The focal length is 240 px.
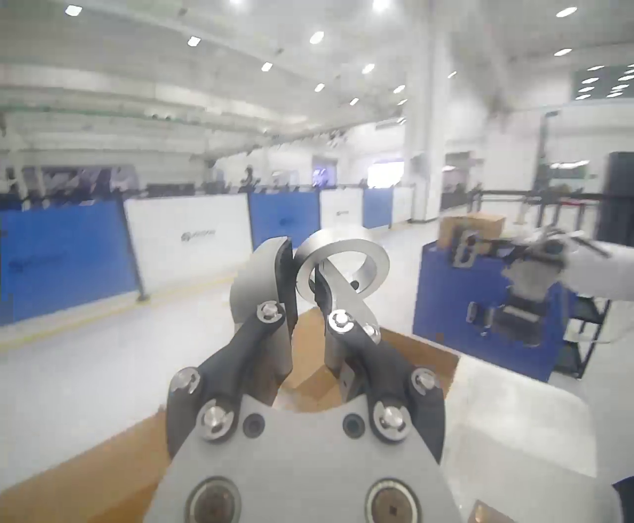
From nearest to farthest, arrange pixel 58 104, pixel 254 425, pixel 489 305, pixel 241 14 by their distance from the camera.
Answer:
pixel 254 425, pixel 489 305, pixel 58 104, pixel 241 14

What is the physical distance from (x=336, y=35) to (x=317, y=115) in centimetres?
164.7

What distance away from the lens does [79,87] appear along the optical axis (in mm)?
3217

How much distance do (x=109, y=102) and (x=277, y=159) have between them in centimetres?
313.6

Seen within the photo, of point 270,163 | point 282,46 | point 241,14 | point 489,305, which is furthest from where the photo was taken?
point 270,163

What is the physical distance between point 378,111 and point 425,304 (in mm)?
6093

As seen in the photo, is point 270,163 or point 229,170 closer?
point 229,170

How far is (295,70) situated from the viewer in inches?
181.18

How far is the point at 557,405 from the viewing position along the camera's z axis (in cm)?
44.8

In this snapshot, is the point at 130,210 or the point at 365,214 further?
the point at 365,214

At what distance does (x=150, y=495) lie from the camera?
0.959 feet

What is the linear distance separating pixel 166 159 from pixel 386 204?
15.001 feet

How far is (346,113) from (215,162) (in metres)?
3.479

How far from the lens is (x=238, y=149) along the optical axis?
494.7 centimetres

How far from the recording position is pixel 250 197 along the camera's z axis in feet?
10.284

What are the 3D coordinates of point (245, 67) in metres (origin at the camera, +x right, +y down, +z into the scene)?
(-1.192, -3.809, 4.481)

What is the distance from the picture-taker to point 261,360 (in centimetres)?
8.4

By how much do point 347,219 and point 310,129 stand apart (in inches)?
108.01

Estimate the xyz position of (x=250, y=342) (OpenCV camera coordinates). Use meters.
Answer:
(-0.020, 0.028, 0.083)

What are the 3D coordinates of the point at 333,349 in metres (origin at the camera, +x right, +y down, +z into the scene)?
(0.010, 0.033, 0.090)

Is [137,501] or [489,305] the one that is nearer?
[137,501]

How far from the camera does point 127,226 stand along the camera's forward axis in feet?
7.495

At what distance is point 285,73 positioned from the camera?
4899 mm
